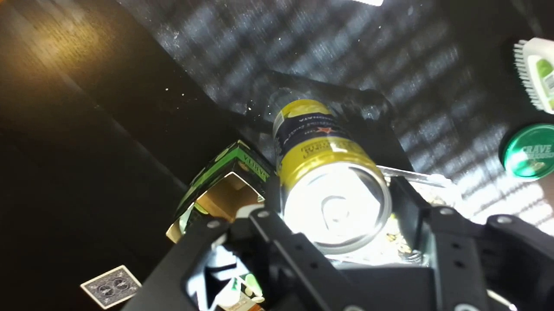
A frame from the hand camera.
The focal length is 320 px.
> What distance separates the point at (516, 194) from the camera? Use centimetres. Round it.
49 centimetres
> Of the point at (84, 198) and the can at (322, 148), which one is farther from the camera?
the point at (84, 198)
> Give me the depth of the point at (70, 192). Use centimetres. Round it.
47 centimetres
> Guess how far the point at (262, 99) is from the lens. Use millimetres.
418 millimetres
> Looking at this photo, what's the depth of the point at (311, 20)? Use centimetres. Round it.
38 centimetres
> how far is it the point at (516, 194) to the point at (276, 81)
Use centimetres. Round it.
41 centimetres
